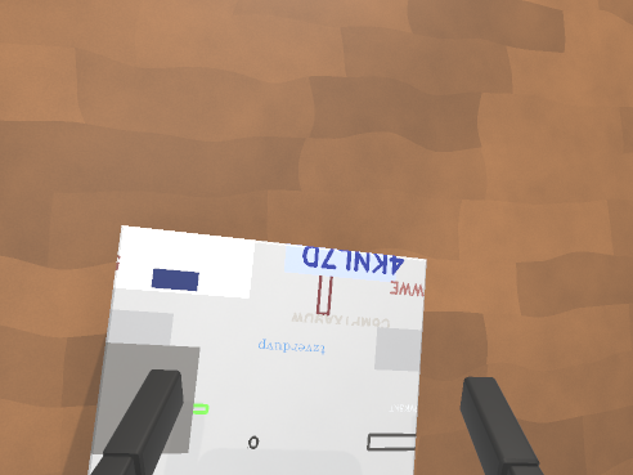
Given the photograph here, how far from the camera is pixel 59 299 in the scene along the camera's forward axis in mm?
195

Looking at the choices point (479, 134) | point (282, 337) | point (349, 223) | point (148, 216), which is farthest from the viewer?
point (479, 134)

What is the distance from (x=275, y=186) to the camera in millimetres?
223

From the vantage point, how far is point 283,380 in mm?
169

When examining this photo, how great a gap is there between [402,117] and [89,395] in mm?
192

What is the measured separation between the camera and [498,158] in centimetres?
25.8

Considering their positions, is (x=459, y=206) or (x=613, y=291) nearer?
(x=459, y=206)

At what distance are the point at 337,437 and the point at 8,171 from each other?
0.548 feet

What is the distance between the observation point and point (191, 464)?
15.9cm

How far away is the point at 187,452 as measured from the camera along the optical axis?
0.159m

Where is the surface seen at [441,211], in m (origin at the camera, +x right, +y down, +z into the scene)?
(0.065, -0.013, 0.246)

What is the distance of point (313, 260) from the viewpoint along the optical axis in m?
0.176

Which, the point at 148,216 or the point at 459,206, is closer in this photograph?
the point at 148,216

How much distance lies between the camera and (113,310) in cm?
15.6

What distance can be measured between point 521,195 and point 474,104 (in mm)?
56

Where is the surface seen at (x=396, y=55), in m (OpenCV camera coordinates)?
(0.042, -0.094, 0.246)

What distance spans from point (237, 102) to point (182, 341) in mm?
116
